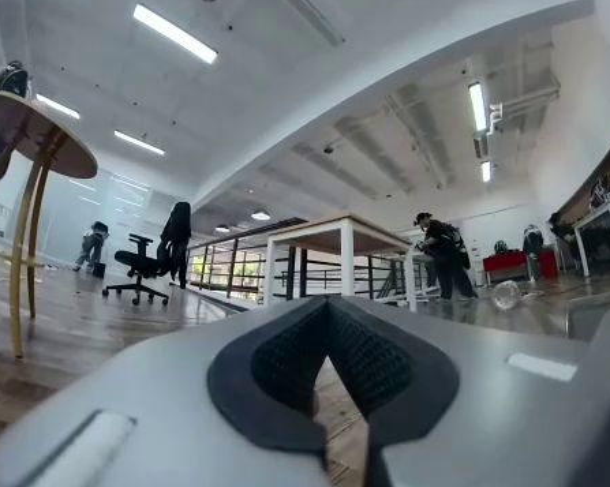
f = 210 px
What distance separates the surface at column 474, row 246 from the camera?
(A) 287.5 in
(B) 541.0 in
B
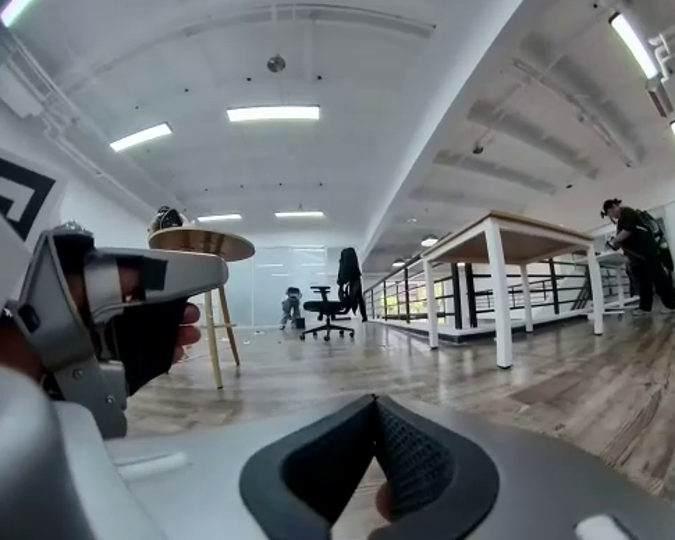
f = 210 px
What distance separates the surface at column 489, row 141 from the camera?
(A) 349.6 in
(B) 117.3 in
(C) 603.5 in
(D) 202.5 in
A
